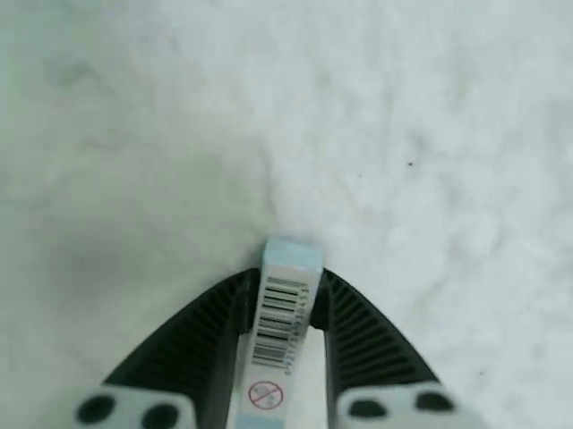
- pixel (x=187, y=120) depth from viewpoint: 13.2 centimetres
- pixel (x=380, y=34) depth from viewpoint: 12.2 centimetres
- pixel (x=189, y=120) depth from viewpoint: 13.2 centimetres
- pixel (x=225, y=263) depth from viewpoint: 15.0 centimetres
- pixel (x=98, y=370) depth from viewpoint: 16.2 centimetres
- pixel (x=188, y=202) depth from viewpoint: 14.4 centimetres
